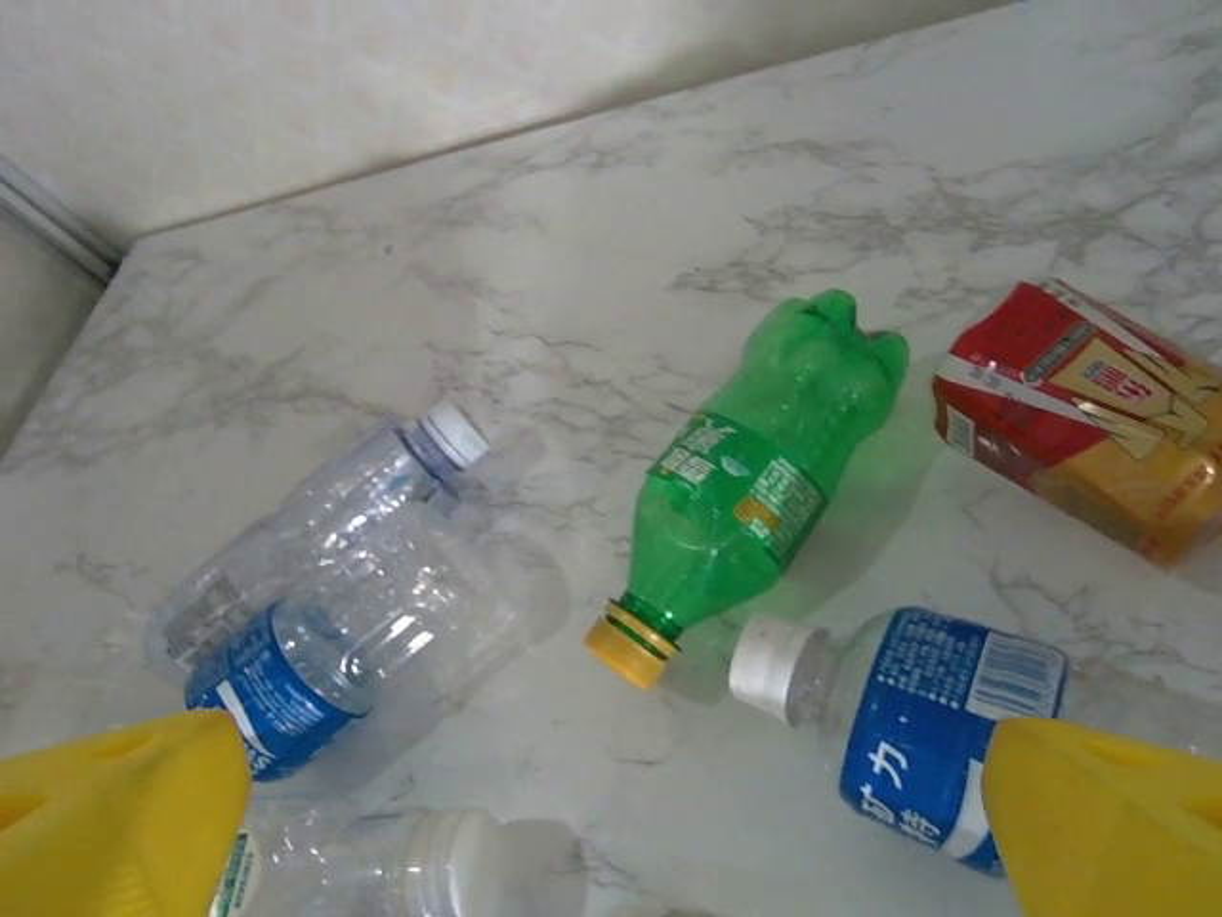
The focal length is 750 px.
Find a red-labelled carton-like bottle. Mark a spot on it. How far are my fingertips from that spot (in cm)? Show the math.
Where the fingertips would meet: at (615, 755), depth: about 9.3 cm
Red-labelled carton-like bottle: at (1079, 411), depth: about 22.5 cm
Ahead = object depth - fingertip depth = 22.5 - 9.3 = 13.2 cm
Right of the fingertips: about 14.1 cm
Down from the fingertips: about -5.2 cm
Distance = sqrt(ahead^2 + right^2 + down^2) = sqrt(13.2^2 + 14.1^2 + (-5.2)^2) = 20.0 cm
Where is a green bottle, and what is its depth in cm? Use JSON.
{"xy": [753, 488], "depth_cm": 25.5}
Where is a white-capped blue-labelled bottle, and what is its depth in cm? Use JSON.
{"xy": [936, 719], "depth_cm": 19.1}
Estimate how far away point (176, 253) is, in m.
0.648
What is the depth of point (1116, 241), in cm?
31.0
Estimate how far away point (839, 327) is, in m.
0.273
